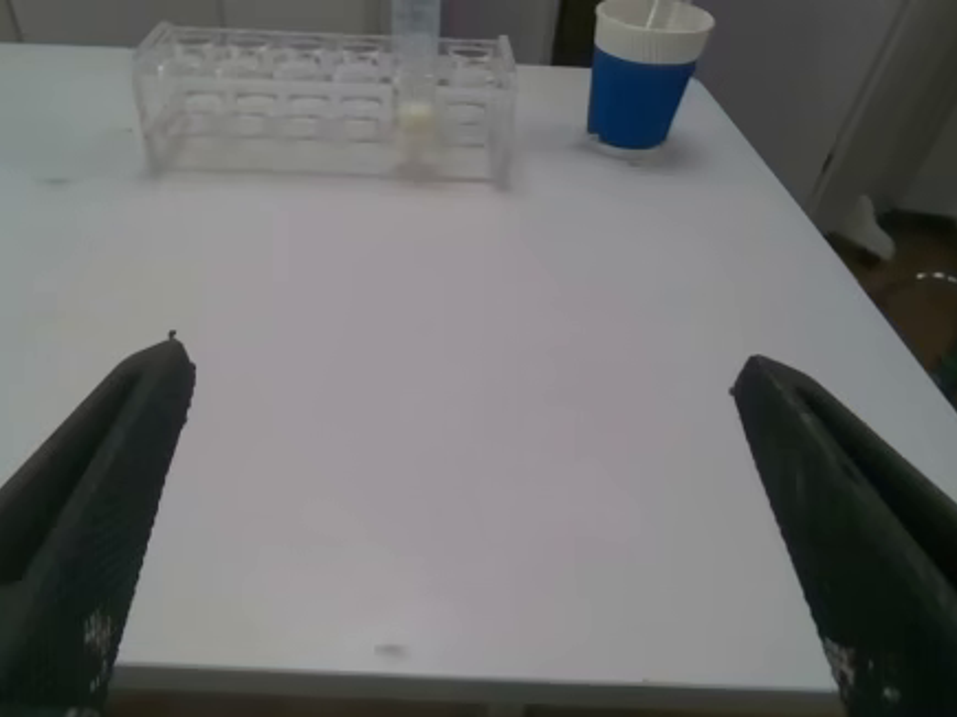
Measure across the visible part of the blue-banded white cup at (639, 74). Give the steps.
Real size ≈ 6.5 cm
Edges: (592, 71), (690, 79)
Size in the image = √((690 − 592)² + (79 − 71)²) = 98 px
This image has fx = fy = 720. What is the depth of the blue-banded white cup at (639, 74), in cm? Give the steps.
Distance from the camera = focal length × real size / size in the image = 720 × 6.5 / 98 = 47.8 cm
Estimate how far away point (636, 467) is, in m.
0.303
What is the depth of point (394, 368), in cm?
34.3
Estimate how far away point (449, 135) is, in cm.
47.6
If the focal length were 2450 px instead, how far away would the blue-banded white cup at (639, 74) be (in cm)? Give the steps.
Distance from the camera = focal length × real size / size in the image = 2450 × 6.5 / 98 = 162.5 cm
